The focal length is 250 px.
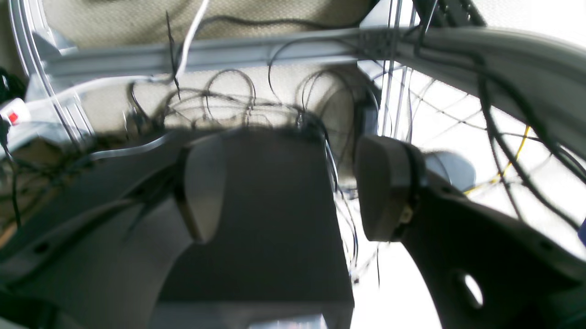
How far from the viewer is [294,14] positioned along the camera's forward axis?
1.107 ft

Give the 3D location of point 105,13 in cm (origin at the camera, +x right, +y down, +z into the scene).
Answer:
(-27.3, -21.8, 34.7)

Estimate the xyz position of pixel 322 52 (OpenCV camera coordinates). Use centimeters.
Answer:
(3.4, -15.7, 34.0)

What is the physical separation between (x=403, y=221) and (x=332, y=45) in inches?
12.28

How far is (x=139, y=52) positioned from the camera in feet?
1.147

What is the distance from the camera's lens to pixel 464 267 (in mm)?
64

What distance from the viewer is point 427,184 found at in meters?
0.073

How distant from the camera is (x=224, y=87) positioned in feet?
1.280

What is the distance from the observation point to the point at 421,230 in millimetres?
77

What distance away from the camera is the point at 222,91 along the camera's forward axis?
0.393 m

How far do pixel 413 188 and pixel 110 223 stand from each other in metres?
0.082

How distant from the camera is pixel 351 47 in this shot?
33.4cm

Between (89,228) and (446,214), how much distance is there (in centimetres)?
8.9

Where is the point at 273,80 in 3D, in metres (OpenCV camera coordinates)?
(-0.038, -0.134, 0.381)

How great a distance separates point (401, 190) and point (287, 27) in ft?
1.110

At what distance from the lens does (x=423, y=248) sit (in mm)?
77
